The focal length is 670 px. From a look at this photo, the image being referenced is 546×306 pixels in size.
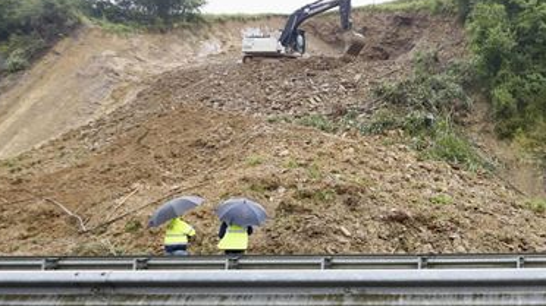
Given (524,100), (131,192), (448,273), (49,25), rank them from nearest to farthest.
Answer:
(448,273) < (131,192) < (524,100) < (49,25)

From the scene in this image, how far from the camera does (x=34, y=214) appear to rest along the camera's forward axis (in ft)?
75.4

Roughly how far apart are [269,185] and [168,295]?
55.3 feet

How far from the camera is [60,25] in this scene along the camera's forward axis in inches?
1628

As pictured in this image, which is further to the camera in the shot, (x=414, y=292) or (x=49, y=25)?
(x=49, y=25)

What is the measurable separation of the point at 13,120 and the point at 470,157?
2121cm

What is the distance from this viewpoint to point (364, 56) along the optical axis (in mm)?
38271

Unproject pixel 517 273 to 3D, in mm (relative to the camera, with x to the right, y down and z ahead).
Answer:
(1464, 720, 3927)

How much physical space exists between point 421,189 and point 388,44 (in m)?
20.4

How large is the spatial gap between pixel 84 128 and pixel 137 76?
7406mm

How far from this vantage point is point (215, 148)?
83.5ft

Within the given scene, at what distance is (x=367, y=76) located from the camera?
30.5 m

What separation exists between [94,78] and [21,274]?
110 feet

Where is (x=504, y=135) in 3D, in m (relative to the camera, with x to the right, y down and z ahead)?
(9.60, -0.74, 27.51)

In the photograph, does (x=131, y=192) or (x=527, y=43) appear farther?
(x=527, y=43)

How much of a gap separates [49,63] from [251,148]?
18.9 meters

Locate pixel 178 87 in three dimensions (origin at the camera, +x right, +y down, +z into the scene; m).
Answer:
(-4.48, -3.13, 32.58)

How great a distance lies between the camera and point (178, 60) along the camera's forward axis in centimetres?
4263

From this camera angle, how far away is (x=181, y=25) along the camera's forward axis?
4667 cm

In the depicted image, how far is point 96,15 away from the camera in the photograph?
46.4m

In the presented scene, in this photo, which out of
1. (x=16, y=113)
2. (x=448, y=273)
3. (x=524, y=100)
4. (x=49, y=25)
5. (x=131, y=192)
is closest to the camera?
(x=448, y=273)

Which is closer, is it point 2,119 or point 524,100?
point 524,100

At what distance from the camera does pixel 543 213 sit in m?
22.6
